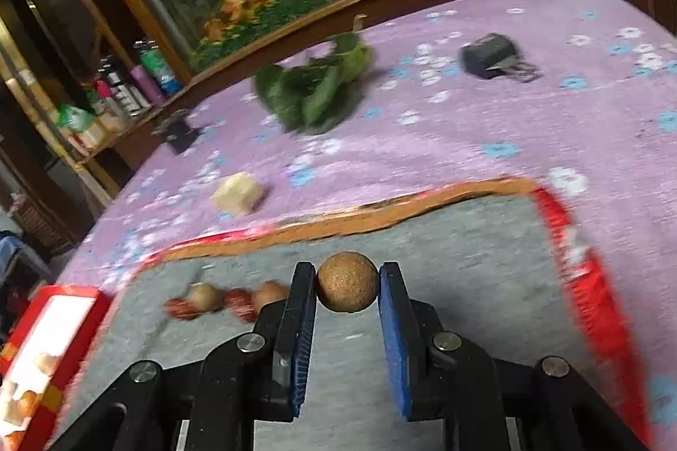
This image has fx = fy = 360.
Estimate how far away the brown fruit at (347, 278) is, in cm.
12.0
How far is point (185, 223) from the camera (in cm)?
38.1
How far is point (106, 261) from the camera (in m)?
0.43
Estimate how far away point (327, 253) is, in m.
0.23
